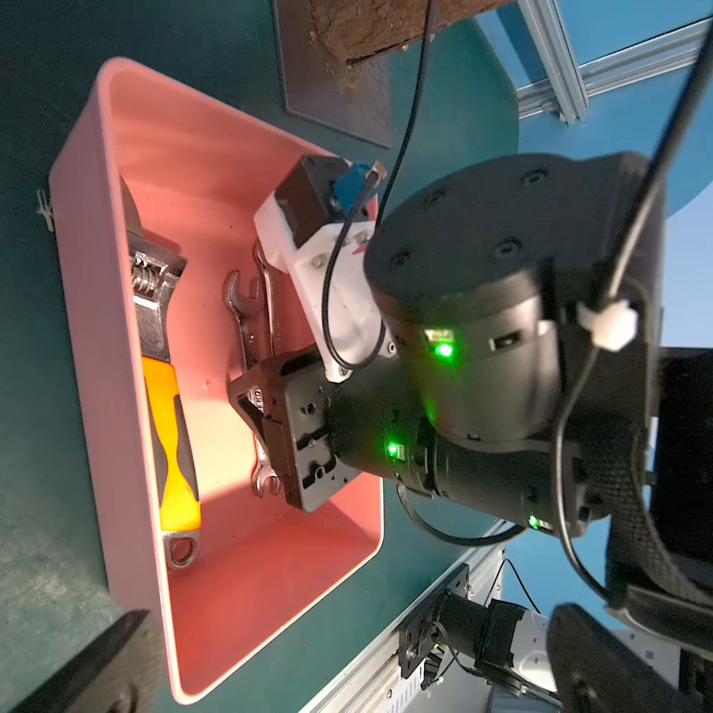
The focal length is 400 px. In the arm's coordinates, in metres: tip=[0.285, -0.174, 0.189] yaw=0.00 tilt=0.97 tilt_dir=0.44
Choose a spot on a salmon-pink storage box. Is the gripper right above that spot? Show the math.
Salmon-pink storage box: at (199, 159)
Going straight down, the gripper lands at: (140, 483)
Error right in the picture ≈ 0.045 m
Error up in the picture ≈ 0.136 m
Picture right, in the arm's axes = (cos(yaw), sin(yaw)) = (cos(0.00), sin(0.00)) = (1.000, 0.000)
Picture up, in the arm's axes = (-sin(yaw), cos(yaw)) = (0.000, 1.000)
Move = error right × picture right + error up × picture up = 0.045 × (1.000, 0.000) + 0.136 × (0.000, 1.000) = (0.045, 0.136) m
Goal = tip + move = (0.285, -0.174) + (0.045, 0.136) = (0.330, -0.038) m
Length of the move = √(0.045² + 0.136²) = 0.143 m
Lined up (within 0.02 m)? 0.143 ≥ 0.02, so no
